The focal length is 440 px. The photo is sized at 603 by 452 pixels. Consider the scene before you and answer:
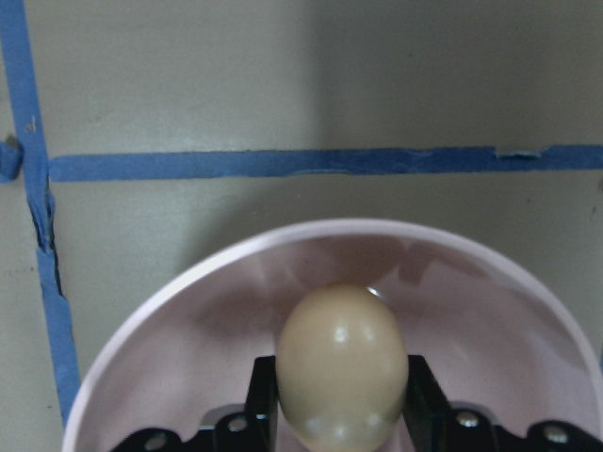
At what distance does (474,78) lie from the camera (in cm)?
16.5

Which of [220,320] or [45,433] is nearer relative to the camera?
[220,320]

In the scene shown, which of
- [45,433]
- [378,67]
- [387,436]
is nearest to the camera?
[387,436]

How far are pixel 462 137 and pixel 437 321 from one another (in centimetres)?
7.2

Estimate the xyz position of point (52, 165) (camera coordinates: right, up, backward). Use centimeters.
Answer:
(-9.4, 2.2, -16.1)

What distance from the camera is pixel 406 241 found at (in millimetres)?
155

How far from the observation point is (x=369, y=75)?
0.162 metres

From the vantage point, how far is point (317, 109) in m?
0.164

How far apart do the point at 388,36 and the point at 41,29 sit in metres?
0.122

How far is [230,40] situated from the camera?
15.6 centimetres

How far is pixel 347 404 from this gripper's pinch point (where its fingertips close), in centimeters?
2.9

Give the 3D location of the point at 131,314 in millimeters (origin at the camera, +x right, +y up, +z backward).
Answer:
(-70, -36, -175)

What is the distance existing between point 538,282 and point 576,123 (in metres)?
0.066

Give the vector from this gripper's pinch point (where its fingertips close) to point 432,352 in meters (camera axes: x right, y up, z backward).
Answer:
(0.039, 0.008, -0.013)

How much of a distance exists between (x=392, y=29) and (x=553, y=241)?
0.109 metres

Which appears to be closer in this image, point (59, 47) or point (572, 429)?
point (572, 429)

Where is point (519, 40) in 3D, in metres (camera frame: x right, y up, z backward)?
(0.080, 0.069, -0.163)

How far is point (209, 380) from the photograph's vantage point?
0.166m

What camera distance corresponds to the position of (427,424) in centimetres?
12.2

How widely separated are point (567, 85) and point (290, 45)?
0.108 m

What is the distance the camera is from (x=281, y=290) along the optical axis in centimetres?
16.9

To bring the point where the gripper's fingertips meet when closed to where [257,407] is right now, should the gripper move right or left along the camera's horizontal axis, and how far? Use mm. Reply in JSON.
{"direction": "left", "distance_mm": 25}

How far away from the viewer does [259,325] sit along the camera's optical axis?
0.565 feet

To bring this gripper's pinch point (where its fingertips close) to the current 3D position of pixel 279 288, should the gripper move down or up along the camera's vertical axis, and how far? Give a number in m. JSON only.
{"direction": "up", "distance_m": 0.034}

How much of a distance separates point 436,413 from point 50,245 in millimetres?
149

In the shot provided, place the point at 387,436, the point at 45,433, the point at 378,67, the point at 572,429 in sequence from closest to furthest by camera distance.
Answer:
the point at 572,429 < the point at 387,436 < the point at 378,67 < the point at 45,433
